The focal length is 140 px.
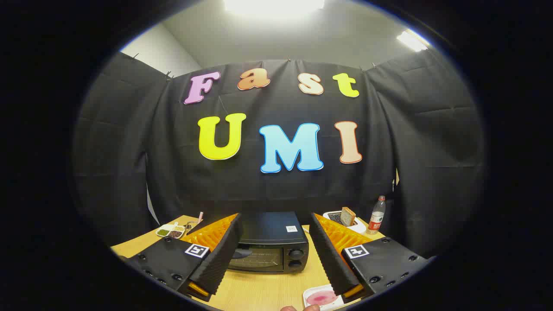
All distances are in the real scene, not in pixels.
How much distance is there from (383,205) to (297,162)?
541 mm

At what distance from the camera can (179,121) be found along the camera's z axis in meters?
0.746

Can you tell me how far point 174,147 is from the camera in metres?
0.717

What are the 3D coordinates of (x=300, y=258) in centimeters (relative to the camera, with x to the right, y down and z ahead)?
(5.2, 29.6, 26.1)

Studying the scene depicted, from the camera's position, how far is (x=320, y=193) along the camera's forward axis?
2.492 feet

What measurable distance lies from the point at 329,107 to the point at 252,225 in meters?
0.874

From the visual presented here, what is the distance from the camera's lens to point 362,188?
2.559 ft

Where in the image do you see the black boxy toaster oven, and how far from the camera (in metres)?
(272, 246), 0.274 metres

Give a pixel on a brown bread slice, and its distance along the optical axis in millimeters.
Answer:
[348, 216], 417 millimeters

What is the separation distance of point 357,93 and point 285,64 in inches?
24.90

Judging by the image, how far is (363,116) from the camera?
828 mm

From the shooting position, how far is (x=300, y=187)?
2.477ft

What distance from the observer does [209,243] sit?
70 mm

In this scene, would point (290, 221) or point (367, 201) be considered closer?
point (290, 221)

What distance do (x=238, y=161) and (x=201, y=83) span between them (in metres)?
0.797

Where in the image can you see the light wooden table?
(259, 290)

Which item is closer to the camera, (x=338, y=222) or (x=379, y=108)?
(x=338, y=222)

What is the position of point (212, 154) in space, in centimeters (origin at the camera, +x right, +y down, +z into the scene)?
(-39.6, -1.8, 74.2)

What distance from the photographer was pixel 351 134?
0.804 metres
